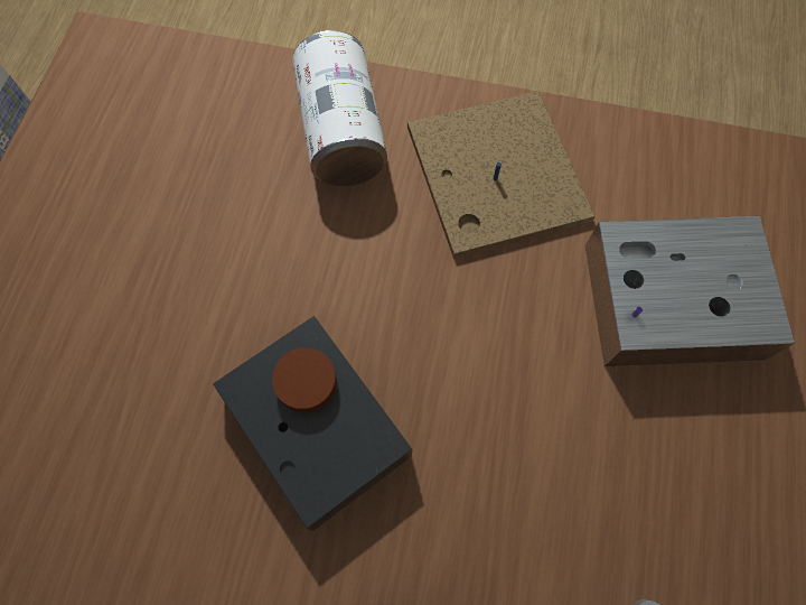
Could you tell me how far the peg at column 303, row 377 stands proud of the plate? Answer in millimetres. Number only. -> 15
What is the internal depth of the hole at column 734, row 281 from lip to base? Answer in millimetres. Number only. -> 3
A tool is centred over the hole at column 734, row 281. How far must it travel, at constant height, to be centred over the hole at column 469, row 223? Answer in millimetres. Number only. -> 211
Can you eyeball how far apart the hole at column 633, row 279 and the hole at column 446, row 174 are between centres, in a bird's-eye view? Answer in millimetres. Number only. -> 181
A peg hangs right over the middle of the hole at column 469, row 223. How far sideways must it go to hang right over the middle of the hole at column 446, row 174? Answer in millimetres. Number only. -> 52
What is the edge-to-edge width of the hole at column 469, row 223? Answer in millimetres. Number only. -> 19
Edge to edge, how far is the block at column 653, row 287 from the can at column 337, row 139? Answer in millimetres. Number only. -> 183
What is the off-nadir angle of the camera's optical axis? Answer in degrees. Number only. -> 21
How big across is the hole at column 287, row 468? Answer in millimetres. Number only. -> 11
